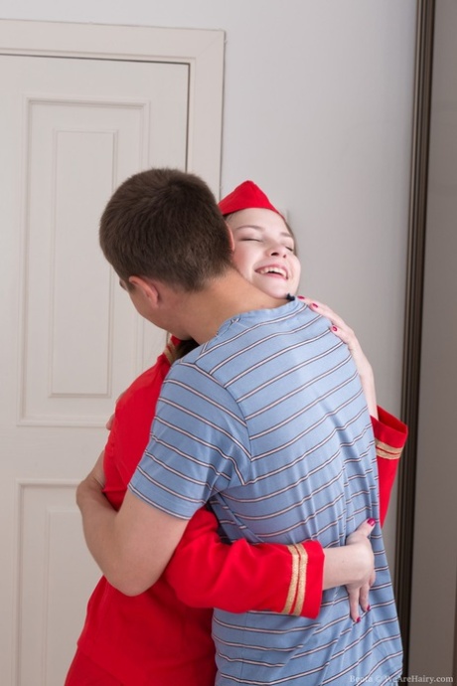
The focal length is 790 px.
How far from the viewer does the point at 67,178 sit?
96.0 inches

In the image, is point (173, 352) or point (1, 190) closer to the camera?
point (173, 352)

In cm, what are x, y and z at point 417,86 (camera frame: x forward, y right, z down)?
(241, 58, -78)

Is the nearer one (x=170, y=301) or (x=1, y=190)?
(x=170, y=301)

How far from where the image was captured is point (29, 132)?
7.93ft

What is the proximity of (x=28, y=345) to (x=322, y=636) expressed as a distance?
1646 millimetres

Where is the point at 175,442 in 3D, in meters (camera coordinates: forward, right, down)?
(0.95, -0.06, 0.12)

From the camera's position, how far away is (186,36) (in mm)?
2402

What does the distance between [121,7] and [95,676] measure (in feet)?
6.40

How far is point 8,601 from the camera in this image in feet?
8.05

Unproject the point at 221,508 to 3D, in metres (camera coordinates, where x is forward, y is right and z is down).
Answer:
(1.04, -0.01, 0.22)

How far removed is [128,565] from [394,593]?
1.67 m

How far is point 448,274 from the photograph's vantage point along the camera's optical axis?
2.17 m

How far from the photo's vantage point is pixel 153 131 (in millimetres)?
2441

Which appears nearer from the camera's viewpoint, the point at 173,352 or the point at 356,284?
the point at 173,352

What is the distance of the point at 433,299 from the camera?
7.58 ft

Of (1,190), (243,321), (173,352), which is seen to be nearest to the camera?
(243,321)

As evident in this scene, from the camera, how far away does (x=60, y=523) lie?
8.08ft

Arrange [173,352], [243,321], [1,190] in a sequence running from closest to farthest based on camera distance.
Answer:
[243,321]
[173,352]
[1,190]

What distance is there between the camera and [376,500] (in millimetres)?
1140

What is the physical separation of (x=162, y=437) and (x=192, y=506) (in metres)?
0.09

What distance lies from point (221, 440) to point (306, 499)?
145 mm

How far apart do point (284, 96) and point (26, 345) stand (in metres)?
1.11
